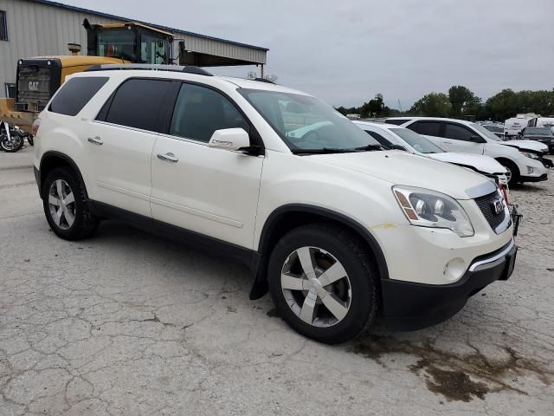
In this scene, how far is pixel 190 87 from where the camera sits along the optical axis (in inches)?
151

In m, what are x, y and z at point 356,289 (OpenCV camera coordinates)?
(0.50, 0.52, 2.84)

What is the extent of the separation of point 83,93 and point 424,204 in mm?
3684

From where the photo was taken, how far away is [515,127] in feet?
126

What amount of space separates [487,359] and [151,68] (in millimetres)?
3760

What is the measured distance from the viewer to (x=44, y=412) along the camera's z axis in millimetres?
2305

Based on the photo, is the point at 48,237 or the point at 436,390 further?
the point at 48,237

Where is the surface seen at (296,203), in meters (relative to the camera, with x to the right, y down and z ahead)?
(0.13, -0.03, 3.03)

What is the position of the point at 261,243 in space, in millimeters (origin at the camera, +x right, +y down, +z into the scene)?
(-110, 262, 3270)

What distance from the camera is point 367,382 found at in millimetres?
2713

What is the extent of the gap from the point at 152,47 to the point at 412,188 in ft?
30.2

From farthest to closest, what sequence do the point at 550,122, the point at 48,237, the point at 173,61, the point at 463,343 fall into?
the point at 550,122
the point at 173,61
the point at 48,237
the point at 463,343

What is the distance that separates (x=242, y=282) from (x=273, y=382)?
1552 mm

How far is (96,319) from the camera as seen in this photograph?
327 cm

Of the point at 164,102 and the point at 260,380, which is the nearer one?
the point at 260,380

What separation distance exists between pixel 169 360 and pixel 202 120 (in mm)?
1903

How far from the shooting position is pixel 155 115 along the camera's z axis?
3973 mm

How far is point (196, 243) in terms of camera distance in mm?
3707

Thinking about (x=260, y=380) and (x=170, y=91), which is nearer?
(x=260, y=380)

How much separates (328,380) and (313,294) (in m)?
0.57

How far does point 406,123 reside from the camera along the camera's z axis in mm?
11516

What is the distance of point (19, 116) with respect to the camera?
9.39 metres

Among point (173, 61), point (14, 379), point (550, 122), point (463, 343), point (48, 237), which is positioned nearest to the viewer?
point (14, 379)
